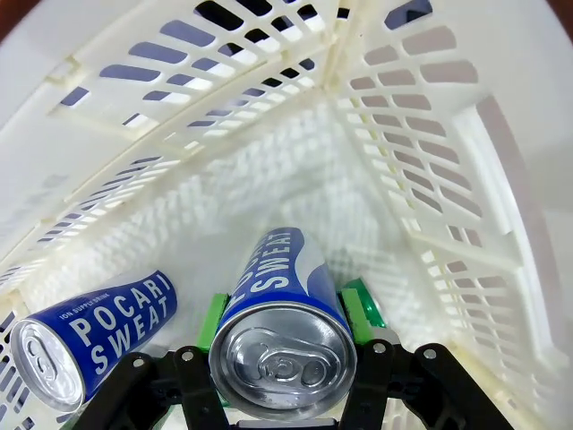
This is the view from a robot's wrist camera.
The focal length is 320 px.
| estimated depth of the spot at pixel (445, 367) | 0.088 m |
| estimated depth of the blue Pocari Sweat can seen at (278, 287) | 0.117 m |
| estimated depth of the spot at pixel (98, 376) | 0.126 m |
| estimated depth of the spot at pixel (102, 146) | 0.122 m |
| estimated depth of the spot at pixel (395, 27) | 0.095 m |
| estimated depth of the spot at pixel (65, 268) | 0.244 m |
